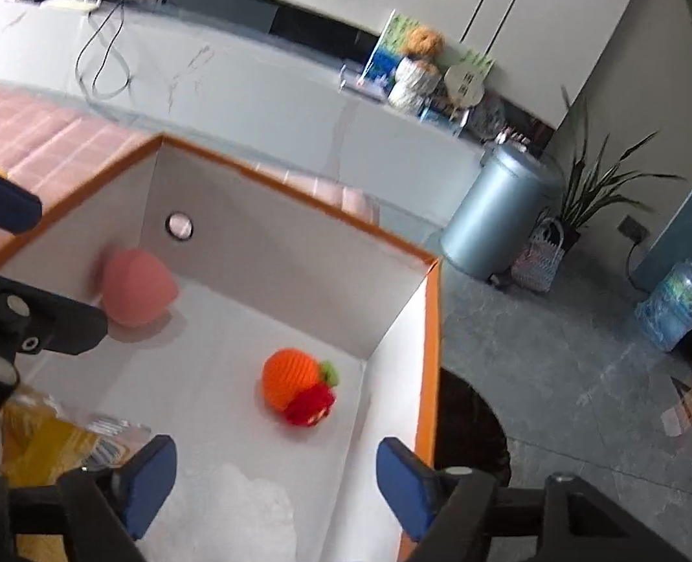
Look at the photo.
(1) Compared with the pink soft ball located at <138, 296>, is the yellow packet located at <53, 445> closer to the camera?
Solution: yes
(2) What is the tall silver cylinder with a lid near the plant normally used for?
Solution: It looks like a trash can, which is normally used for holding rubbish.
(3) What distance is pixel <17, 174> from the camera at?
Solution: approx. 39.0cm
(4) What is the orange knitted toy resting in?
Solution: A white box with orange edges
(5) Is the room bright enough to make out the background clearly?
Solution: Yes, the room is lit well enough to make out the background, though the picture is a little soft.
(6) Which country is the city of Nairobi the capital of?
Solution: Nairobi is the capital of Kenya.
